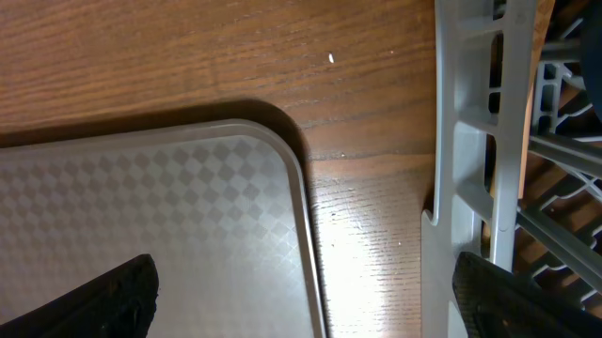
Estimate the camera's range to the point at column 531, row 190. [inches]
8.4
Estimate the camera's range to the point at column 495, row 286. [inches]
3.0
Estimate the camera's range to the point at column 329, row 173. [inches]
9.3
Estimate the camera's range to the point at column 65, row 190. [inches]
10.9
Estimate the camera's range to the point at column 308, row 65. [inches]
8.5
